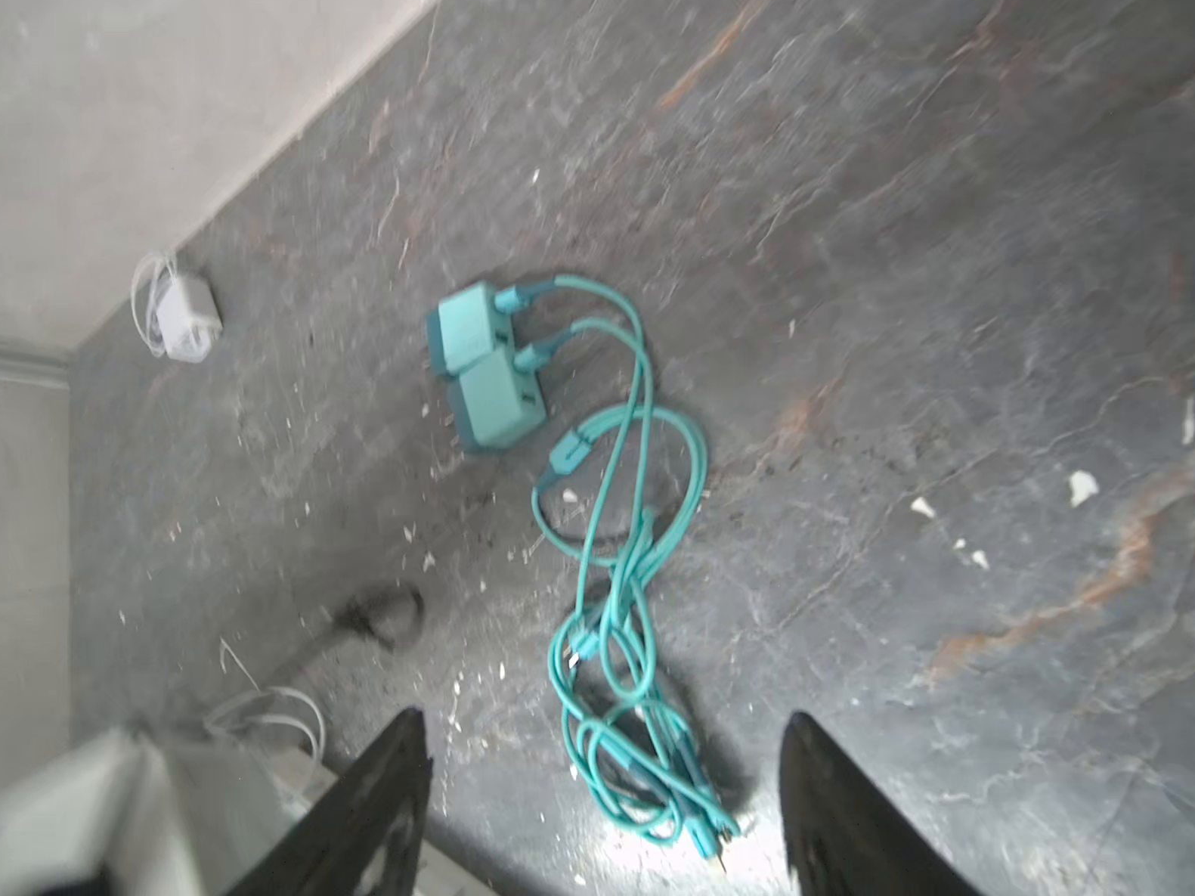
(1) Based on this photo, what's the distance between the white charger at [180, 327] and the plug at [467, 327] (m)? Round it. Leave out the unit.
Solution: 0.34
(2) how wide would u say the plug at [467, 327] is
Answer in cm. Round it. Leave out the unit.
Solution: 5
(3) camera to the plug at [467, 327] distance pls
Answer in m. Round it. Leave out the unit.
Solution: 0.28
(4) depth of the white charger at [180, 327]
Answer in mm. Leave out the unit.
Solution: 449
